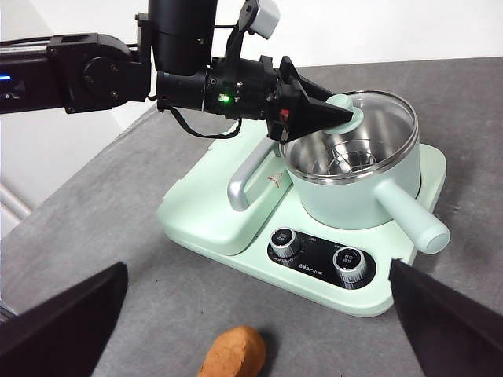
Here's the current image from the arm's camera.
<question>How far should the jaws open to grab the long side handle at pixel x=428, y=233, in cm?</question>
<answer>2.8 cm</answer>
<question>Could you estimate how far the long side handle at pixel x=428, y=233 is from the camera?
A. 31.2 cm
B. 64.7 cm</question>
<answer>A</answer>
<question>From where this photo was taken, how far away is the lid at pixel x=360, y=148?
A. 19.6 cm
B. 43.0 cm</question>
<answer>B</answer>
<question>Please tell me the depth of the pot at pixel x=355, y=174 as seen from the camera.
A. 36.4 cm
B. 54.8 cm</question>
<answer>A</answer>
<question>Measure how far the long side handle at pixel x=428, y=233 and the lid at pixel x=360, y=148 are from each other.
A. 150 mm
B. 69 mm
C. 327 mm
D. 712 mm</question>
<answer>A</answer>
